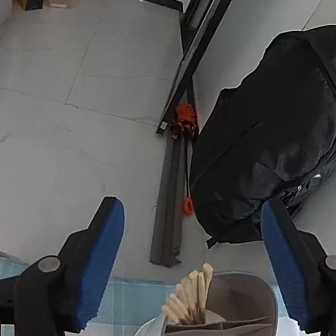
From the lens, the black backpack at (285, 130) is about 41.9cm away.
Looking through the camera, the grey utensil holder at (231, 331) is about 24.1cm away.
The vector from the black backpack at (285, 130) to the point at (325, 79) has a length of 9.7cm.
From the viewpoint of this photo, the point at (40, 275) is 7.9cm away.
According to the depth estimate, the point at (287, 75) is 43.1cm from the camera.
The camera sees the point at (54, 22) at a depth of 145.2cm.
